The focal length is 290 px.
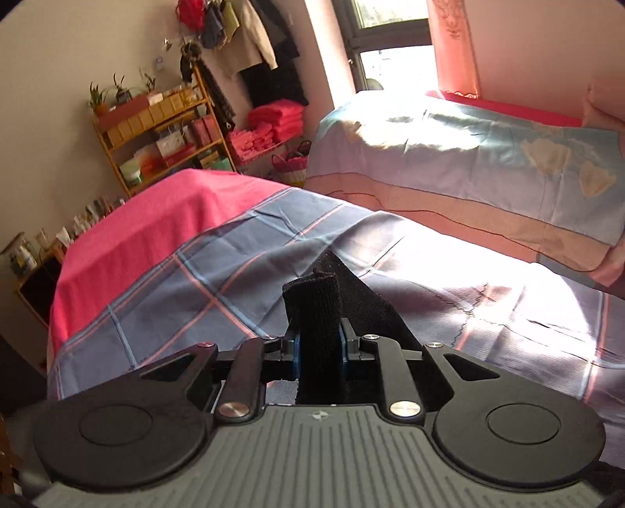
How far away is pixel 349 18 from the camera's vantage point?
1462 mm

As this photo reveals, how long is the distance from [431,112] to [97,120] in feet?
5.659

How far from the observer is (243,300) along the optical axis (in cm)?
40.5

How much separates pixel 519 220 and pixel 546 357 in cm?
50.7

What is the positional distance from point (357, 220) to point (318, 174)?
0.687m

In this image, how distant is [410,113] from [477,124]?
23.9cm

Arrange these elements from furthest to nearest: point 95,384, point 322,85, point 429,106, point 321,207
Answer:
point 322,85, point 429,106, point 321,207, point 95,384

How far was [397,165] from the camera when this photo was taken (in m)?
0.820

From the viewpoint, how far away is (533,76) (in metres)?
0.809

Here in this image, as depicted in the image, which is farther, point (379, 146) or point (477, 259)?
point (379, 146)

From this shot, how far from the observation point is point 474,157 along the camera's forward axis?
0.660m

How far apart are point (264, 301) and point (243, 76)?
205.5cm

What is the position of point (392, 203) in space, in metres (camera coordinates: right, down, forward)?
(0.224, -0.155, 0.873)

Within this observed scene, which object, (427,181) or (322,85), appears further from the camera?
(322,85)

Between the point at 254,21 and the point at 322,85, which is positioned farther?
the point at 322,85

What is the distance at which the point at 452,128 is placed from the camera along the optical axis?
0.751m

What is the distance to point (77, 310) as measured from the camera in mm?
421

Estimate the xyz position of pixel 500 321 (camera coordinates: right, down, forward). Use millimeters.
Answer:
(197, 74, 268)

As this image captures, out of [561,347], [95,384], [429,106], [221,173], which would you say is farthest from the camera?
[429,106]

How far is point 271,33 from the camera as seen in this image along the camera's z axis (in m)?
1.495

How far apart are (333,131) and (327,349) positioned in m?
0.998

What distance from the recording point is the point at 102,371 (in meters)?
0.337

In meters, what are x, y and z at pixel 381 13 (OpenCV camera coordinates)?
(0.379, -1.462, 1.306)
